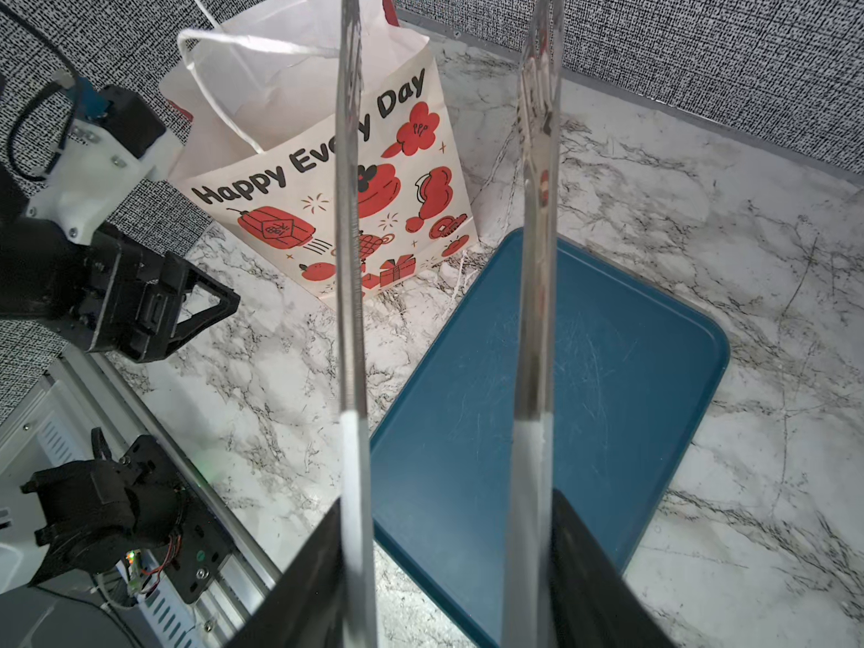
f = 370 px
- Does reaching the blue tray at 591,386 mean moving the hand left or right?
- Right.
- How far must the end effector move forward until its tips are level with the blue tray at 591,386? Round it. Don't use digits.
- Ten inches.
